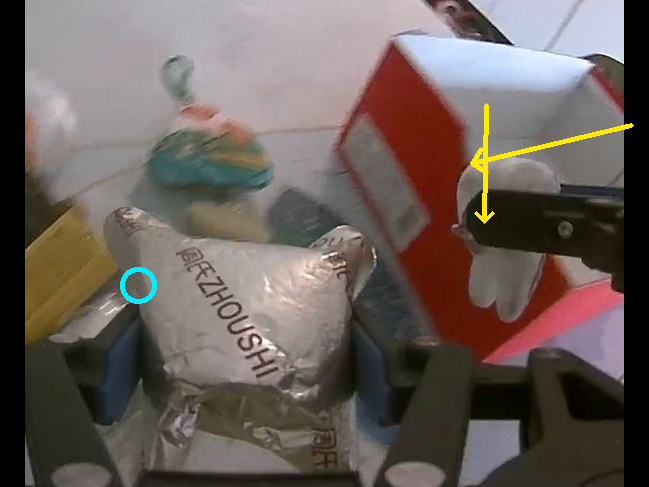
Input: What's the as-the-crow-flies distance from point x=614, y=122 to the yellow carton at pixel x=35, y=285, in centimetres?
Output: 52.1cm
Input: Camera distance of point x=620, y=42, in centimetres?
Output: 182.4cm
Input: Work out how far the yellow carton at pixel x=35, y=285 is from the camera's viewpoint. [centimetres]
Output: 24.0cm
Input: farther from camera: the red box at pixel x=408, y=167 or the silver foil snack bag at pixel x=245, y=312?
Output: The red box
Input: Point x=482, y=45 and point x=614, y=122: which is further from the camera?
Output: Point x=614, y=122
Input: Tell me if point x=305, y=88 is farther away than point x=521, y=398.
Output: Yes
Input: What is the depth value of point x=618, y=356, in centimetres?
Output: 43.5cm
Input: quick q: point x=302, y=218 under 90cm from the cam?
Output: Yes
